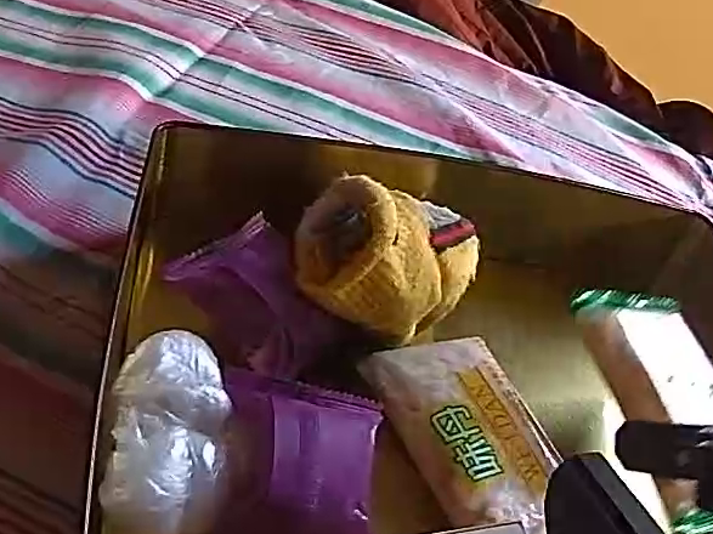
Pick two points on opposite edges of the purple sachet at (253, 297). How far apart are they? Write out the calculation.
Real span ≈ 5.9 cm
Endpoints: (213, 242), (306, 369)
Apparent span = √((306 - 213)² + (369 - 242)²) = 157 px
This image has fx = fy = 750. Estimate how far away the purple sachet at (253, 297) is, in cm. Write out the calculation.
Depth = focal length × real span / apparent span = 750 × 5.9 / 157 = 28.2 cm
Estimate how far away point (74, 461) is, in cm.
23.6
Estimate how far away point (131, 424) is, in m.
0.208
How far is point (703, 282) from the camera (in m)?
0.320
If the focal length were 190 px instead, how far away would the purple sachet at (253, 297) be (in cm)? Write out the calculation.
Depth = focal length × real span / apparent span = 190 × 5.9 / 157 = 7.1 cm
